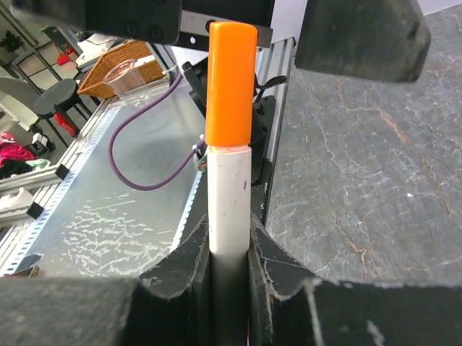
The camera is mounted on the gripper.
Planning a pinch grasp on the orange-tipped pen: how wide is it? approximately 12 mm
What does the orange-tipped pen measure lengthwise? approximately 30 mm
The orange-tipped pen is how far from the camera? approximately 78 mm
